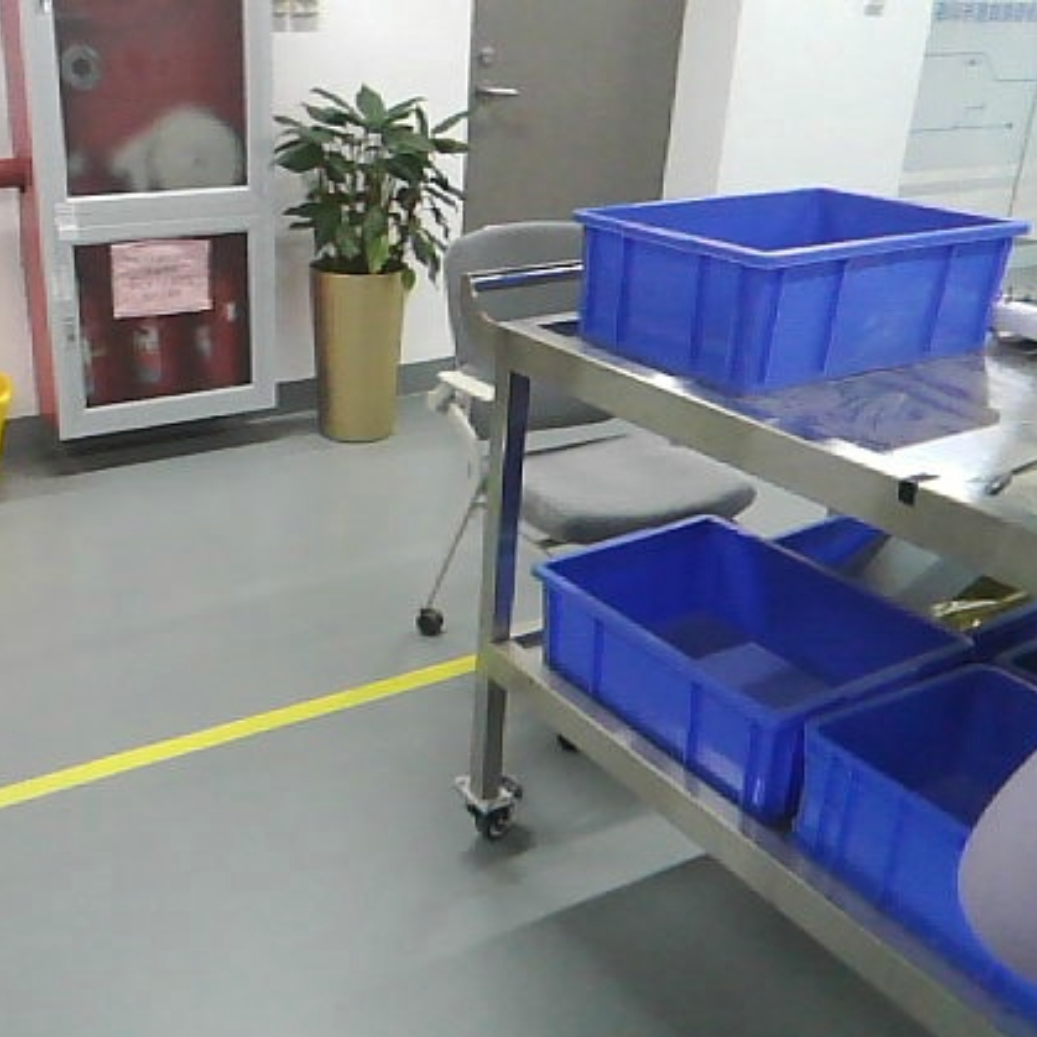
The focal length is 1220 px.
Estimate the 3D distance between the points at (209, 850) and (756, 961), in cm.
89.0
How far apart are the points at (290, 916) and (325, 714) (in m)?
0.58
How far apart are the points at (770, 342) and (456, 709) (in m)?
1.23
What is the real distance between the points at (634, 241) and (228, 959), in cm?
116.8
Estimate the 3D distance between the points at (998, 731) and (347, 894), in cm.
96.6
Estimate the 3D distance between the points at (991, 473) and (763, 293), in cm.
33.4
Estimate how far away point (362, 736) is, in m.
2.31
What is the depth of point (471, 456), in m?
2.39
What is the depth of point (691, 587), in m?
1.96
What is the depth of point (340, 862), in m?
1.99
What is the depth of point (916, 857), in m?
1.32
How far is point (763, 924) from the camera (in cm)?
192.7
